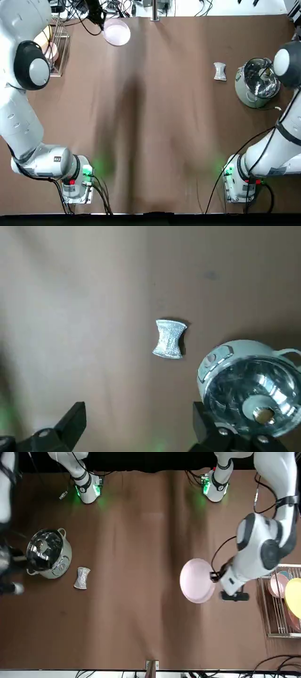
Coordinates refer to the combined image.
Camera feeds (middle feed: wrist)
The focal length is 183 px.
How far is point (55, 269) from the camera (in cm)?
55.3
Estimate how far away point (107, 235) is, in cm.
50.3
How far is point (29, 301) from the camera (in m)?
0.596
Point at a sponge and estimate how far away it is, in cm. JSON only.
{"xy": [169, 339], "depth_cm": 55.1}
